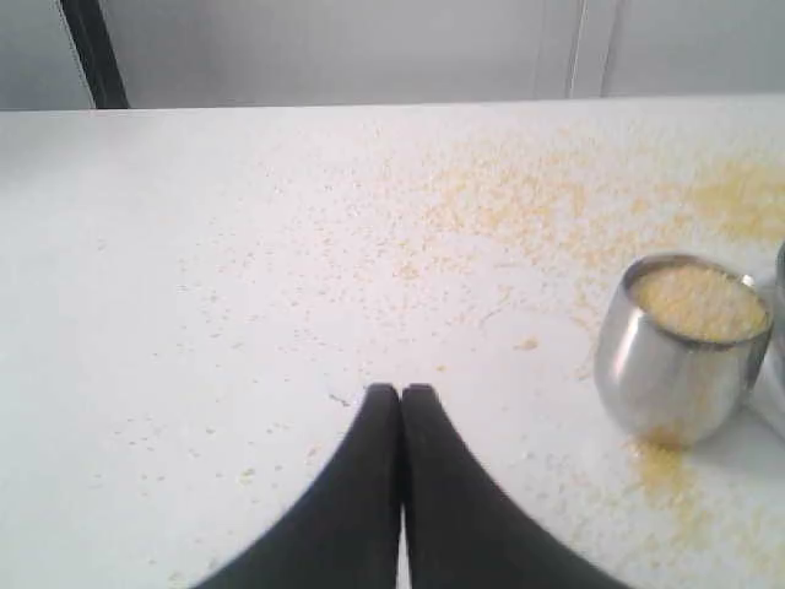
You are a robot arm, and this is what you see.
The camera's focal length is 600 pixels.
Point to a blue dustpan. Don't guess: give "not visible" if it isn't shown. not visible
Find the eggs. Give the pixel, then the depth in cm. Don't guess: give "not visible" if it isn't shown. not visible
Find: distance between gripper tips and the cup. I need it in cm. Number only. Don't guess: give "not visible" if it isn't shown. 20.5
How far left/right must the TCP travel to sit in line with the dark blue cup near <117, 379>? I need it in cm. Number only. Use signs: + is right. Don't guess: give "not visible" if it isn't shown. not visible
